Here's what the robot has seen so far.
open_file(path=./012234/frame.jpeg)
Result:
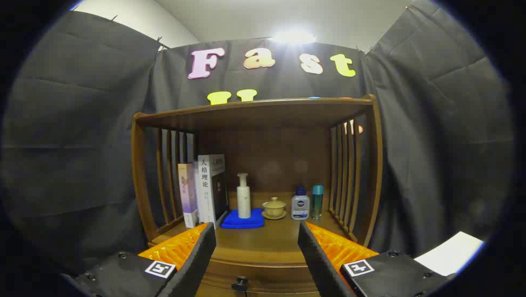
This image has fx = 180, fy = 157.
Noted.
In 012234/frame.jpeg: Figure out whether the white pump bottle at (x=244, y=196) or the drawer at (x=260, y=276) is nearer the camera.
Should be the drawer.
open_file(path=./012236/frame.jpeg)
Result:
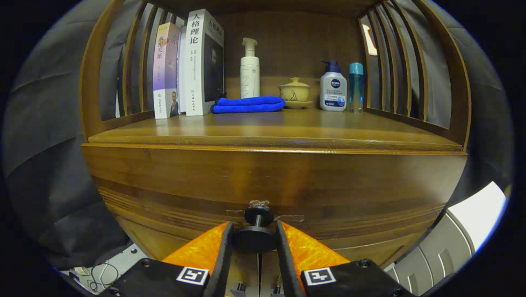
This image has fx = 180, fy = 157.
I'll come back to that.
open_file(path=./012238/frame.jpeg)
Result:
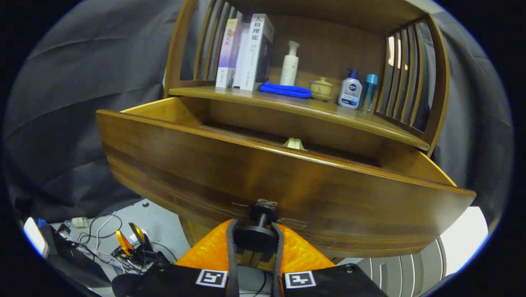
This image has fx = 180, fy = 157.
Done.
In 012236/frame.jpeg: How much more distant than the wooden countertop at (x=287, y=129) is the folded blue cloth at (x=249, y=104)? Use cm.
Just about 15.2 cm.
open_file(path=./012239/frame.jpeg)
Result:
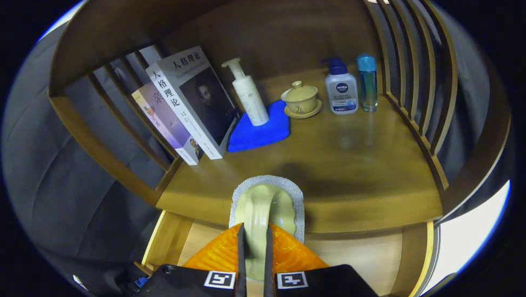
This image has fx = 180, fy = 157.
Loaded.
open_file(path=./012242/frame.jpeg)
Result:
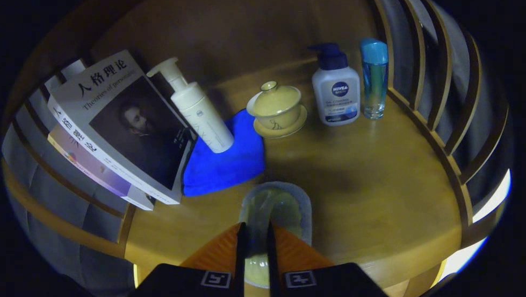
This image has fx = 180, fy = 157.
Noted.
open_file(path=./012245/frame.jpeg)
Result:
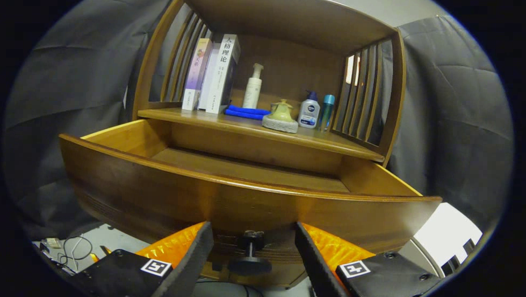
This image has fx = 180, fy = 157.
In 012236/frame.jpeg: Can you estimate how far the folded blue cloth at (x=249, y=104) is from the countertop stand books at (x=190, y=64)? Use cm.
Roughly 14.0 cm.
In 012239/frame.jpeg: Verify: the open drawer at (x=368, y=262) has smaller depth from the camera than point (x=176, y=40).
yes
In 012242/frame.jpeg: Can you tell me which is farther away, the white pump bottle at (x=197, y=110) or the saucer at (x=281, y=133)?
The saucer is farther.
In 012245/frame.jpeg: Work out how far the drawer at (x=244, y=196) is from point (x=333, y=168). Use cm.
42.5 cm or so.
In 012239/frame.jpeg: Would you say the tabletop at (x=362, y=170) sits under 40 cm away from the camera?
yes
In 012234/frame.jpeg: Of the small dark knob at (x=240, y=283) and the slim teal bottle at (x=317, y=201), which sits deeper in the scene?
The slim teal bottle, I'd say.
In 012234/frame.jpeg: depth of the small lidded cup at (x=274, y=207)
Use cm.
About 55.6 cm from the camera.
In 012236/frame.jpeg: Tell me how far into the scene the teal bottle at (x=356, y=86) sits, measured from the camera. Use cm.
Maybe 35.4 cm.
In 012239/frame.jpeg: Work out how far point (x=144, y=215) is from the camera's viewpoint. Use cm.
72.8 cm or so.
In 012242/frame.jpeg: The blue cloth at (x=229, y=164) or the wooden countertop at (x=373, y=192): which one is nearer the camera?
Closer: the wooden countertop
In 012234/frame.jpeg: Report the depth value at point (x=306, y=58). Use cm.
132.0 cm from the camera.
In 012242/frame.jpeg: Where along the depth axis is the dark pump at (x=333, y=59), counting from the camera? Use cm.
Around 17.1 cm.
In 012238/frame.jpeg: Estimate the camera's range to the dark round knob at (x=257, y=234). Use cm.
It's roughly 11.6 cm from the lens.
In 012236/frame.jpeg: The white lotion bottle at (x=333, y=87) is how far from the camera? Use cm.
Looks like 35.6 cm.
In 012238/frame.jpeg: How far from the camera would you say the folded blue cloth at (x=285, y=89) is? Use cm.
43.7 cm from the camera.
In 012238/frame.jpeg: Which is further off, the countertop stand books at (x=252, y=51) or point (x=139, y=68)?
It would be point (x=139, y=68).
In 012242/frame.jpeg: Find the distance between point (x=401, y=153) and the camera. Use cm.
Depth: 18.3 cm.
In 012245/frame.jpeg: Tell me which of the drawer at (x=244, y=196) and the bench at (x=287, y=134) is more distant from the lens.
The bench is further away.
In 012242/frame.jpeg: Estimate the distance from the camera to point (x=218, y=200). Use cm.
23.0 cm from the camera.
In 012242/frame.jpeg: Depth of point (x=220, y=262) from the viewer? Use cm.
It's 7.6 cm away.
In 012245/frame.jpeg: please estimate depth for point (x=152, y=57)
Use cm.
Around 26.3 cm.
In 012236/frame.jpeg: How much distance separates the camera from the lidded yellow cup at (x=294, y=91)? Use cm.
Somewhere near 36.6 cm.
